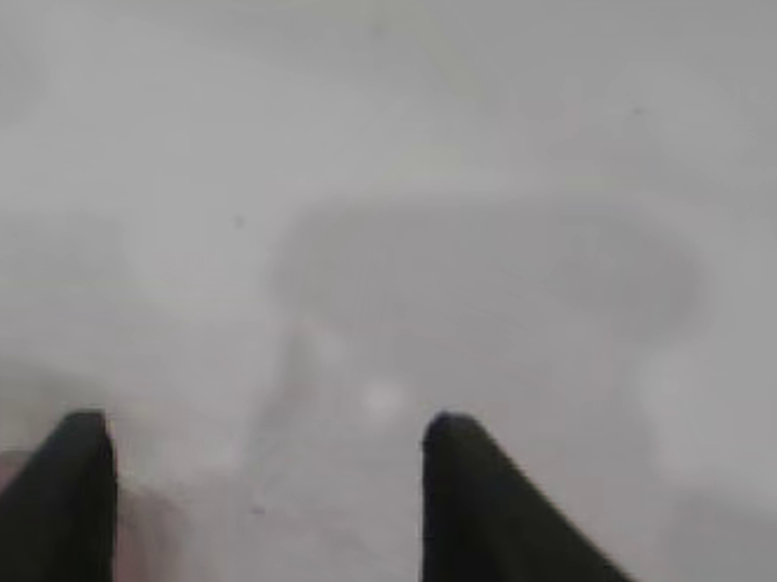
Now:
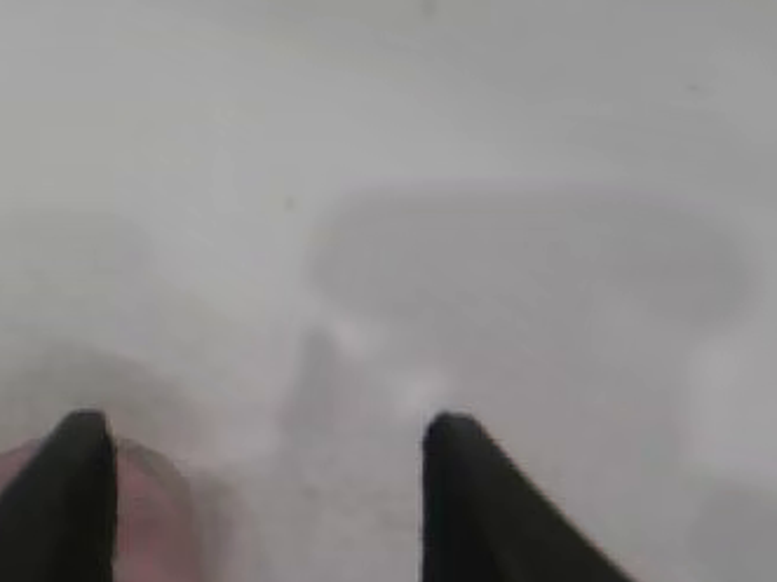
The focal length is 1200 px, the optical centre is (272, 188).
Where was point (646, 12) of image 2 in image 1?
[594, 30]
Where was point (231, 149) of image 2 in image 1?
[182, 163]
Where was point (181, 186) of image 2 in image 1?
[132, 200]
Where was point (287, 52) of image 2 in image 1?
[238, 67]
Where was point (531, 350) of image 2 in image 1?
[480, 366]
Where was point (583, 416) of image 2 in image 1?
[531, 431]
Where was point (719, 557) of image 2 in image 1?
[664, 571]
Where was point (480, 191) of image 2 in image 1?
[430, 206]
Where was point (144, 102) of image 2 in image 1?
[94, 115]
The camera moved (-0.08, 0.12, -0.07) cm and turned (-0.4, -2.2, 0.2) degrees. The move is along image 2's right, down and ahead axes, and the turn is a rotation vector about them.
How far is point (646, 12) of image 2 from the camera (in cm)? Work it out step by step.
In image 1: (594, 30)
Lens distortion: small
With the camera's turn undone = (594, 30) rotated by (0.4, 2.2, -0.2) degrees = (644, 18)
Disparity in y = 18 - 12 = 6 px, too small to triangulate
Depth ~ 25.4 cm
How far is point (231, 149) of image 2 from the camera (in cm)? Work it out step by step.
In image 1: (182, 163)
Lens distortion: small
With the camera's turn undone = (182, 163) rotated by (0.4, 2.2, -0.2) degrees = (228, 155)
Disparity in y = 155 - 149 = 6 px, too small to triangulate
Depth ~ 26.8 cm
